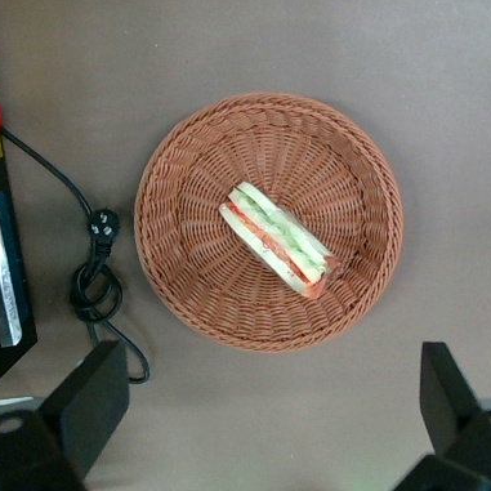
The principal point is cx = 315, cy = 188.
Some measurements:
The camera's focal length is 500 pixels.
> What is the position of the sandwich in inches, measured from the camera along the axes x right, y down, z forward?
(-1.6, 2.1, 20.1)
